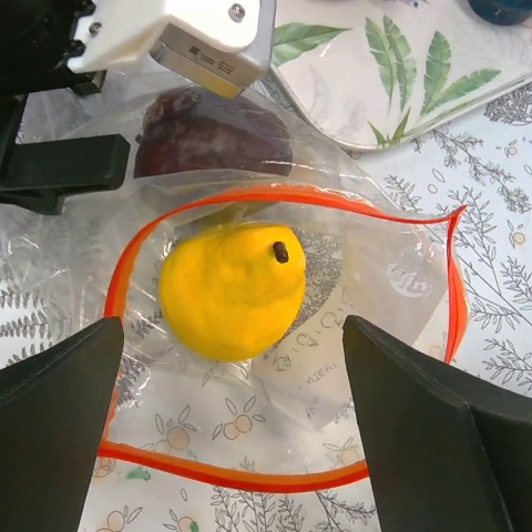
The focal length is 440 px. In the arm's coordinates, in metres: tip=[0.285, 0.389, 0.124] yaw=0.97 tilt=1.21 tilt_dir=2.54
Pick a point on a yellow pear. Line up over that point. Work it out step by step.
Yellow pear: at (231, 290)
Where the gripper would land: (229, 354)
Offset right in the image ≈ 0.000 m
Offset up in the image ≈ 0.024 m
Image right, in the arm's axes = (cos(yaw), sin(yaw)) = (cos(0.97), sin(0.97)) = (0.565, 0.825)
Image up, in the arm's axes = (-sin(yaw), cos(yaw)) = (-0.825, 0.565)
Move = offset right · image right + offset up · image up = 0.000 · (0.565, 0.825) + 0.024 · (-0.825, 0.565) = (-0.020, 0.014) m
New position = tip + move = (0.285, 0.389) + (-0.020, 0.014) = (0.265, 0.403) m
Length of the move = √((-0.020)² + 0.014²) = 0.024 m
Already lined up (within 0.02 m)? 0.024 ≥ 0.02, so no
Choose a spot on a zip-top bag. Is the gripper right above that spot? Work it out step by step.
Zip-top bag: at (380, 277)
Where the gripper would land: (229, 354)
Offset right in the image ≈ 0.091 m
Offset up in the image ≈ 0.053 m
Image right, in the arm's axes = (cos(yaw), sin(yaw)) = (cos(0.97), sin(0.97)) = (0.565, 0.825)
Image up, in the arm's axes = (-sin(yaw), cos(yaw)) = (-0.825, 0.565)
Move = offset right · image right + offset up · image up = 0.091 · (0.565, 0.825) + 0.053 · (-0.825, 0.565) = (0.008, 0.105) m
New position = tip + move = (0.285, 0.389) + (0.008, 0.105) = (0.293, 0.494) m
Length of the move = √(0.008² + 0.105²) = 0.105 m
Lined up (within 0.02 m)? 0.105 ≥ 0.02, so no
